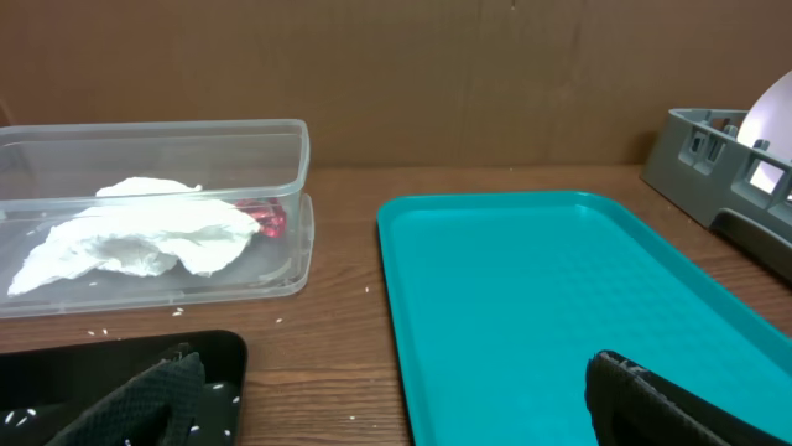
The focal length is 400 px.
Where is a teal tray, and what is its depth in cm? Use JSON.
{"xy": [537, 280], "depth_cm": 38.8}
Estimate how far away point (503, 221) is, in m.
0.485
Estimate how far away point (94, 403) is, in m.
0.064
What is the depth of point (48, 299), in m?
0.338
